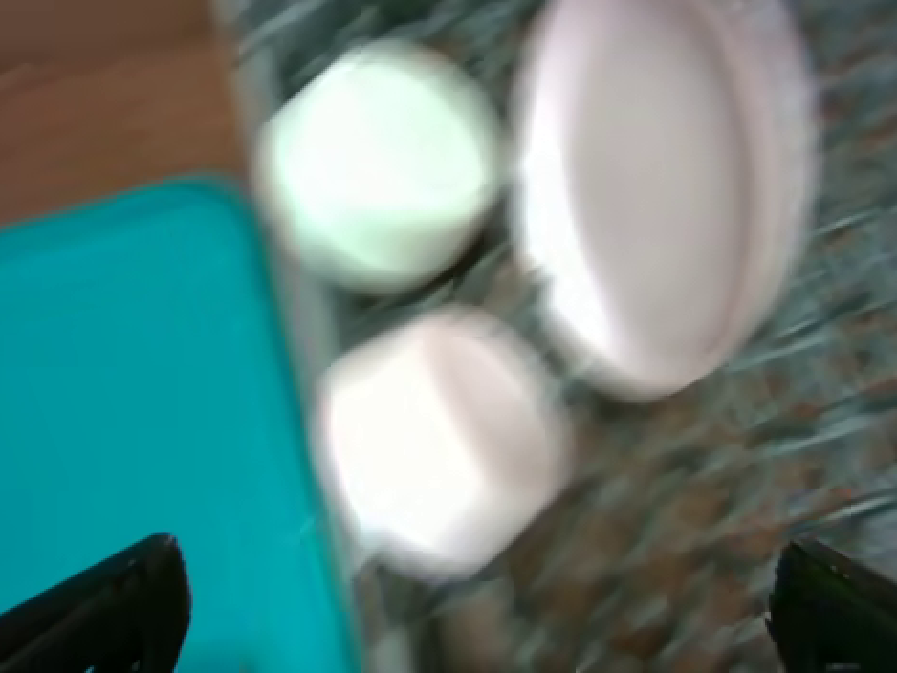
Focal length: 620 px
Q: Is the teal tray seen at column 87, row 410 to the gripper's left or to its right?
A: left
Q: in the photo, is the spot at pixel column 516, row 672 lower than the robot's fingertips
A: yes
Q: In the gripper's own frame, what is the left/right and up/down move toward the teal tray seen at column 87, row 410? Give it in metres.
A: 0.242 meters to the left, then 0.124 meters down
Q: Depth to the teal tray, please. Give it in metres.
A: 0.378 meters
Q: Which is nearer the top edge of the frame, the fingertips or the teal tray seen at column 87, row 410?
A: the teal tray seen at column 87, row 410
